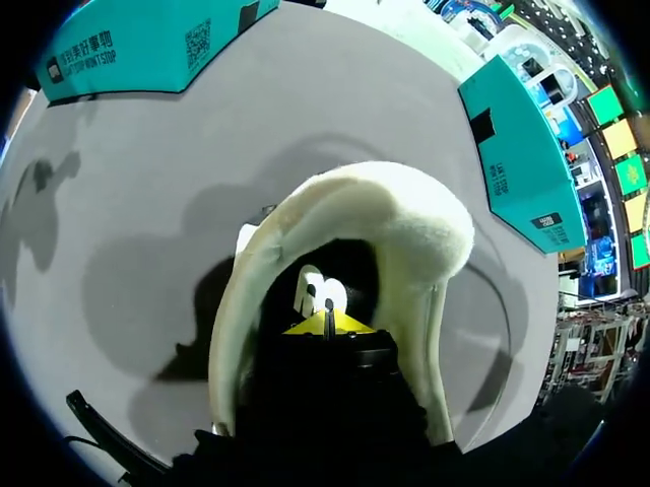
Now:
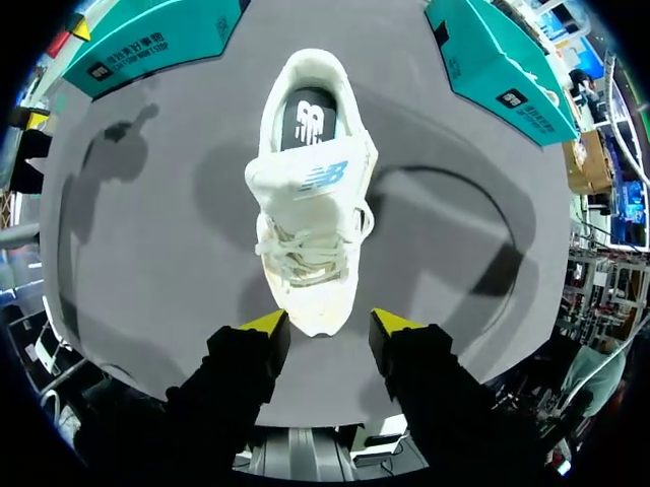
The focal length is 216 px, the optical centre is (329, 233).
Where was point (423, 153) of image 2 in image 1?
[454, 316]
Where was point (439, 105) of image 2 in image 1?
[478, 233]
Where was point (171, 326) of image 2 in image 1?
out of view
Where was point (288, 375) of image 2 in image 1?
out of view
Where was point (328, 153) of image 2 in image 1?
moved
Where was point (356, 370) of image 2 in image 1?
out of view
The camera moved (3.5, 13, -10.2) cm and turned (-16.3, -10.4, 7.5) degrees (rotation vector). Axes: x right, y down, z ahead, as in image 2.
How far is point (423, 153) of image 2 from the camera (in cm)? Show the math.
Match in image 1: (454, 316)
Lens distortion: too large to triangulate
Depth by eye ≈ 27.4 cm
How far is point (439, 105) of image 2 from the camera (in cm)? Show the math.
Match in image 1: (478, 233)
Lens distortion: too large to triangulate
Depth by eye ≈ 27.7 cm
